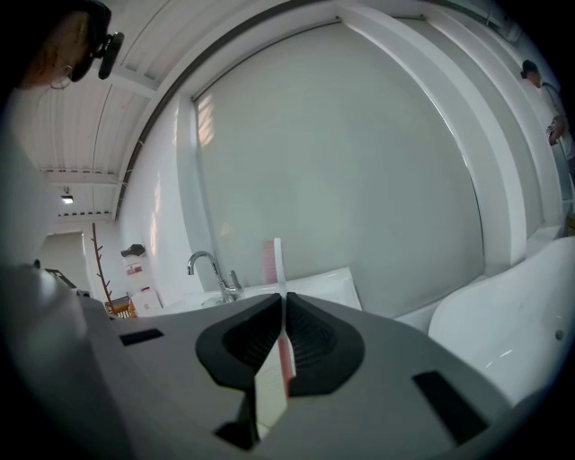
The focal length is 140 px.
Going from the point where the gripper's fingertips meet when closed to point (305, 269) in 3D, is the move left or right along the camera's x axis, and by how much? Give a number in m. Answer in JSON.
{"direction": "right", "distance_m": 0.092}

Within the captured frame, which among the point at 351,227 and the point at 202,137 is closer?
the point at 351,227

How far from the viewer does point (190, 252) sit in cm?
68.5

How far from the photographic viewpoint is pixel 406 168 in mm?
450

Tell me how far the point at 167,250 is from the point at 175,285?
0.273 m

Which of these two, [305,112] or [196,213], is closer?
[305,112]

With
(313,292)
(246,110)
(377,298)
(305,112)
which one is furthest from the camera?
(246,110)

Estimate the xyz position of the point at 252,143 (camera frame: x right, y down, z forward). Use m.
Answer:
(-0.199, -0.476, 0.691)

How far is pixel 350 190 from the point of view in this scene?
1.777 feet

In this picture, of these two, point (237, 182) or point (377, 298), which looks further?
point (237, 182)

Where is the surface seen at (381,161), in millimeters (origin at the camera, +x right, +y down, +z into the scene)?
(405, -284, 487)

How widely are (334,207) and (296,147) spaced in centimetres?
34.9

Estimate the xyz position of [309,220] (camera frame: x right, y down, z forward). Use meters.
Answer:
(0.098, -0.028, 0.610)

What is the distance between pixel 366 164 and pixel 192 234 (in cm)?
99.1

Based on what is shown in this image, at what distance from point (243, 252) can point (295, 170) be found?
525mm

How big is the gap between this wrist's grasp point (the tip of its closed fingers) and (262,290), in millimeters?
493

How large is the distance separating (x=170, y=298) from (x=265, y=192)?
1258mm

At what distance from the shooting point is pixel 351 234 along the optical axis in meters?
0.551

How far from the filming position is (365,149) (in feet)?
1.661

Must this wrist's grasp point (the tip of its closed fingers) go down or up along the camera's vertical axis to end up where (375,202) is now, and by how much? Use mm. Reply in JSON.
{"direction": "up", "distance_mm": 155}

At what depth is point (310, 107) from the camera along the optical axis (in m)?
0.570

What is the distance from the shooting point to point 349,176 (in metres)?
0.540

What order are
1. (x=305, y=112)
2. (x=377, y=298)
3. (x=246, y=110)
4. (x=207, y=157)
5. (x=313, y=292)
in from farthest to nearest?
(x=207, y=157)
(x=246, y=110)
(x=305, y=112)
(x=377, y=298)
(x=313, y=292)

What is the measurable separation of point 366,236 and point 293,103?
0.787 m

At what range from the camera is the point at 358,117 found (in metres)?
0.499

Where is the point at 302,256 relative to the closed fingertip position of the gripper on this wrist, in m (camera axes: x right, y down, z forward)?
(0.075, 0.088, 0.522)

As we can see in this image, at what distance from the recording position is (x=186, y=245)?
69.6 centimetres
